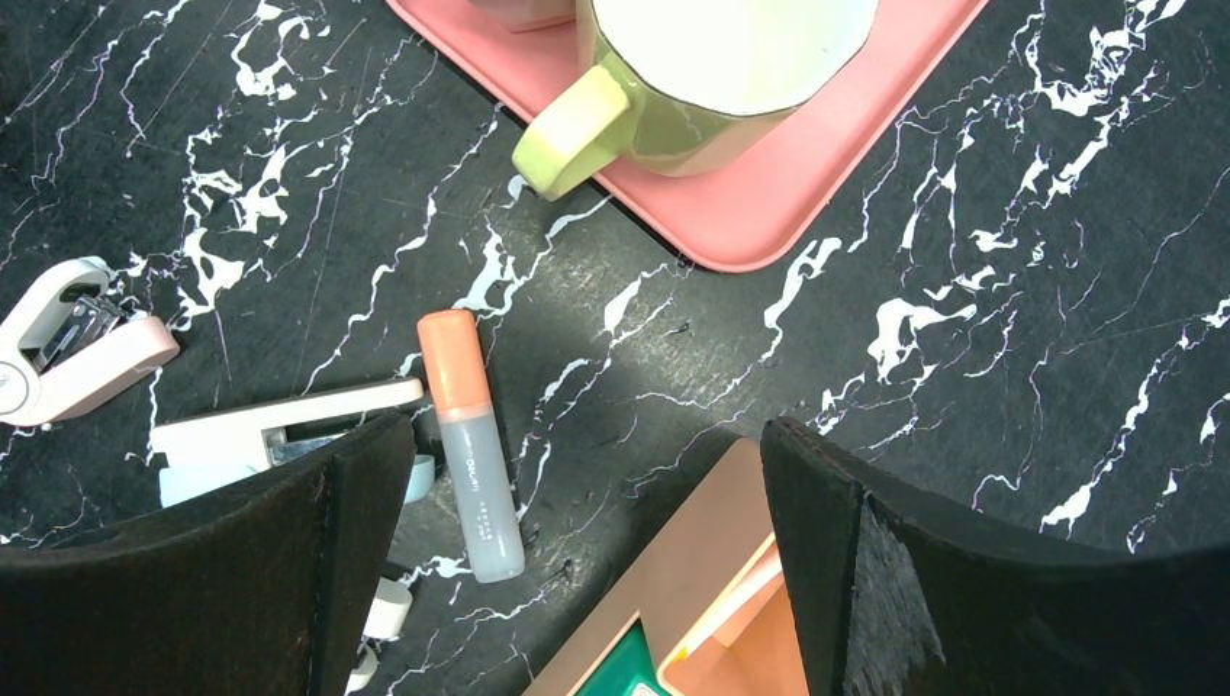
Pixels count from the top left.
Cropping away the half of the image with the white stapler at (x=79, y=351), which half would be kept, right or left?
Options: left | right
right

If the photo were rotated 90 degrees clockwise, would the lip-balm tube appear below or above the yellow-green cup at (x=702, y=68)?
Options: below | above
above

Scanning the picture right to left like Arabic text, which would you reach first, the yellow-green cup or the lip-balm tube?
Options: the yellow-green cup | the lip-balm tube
the yellow-green cup

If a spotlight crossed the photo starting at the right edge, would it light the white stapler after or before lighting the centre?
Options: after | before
after

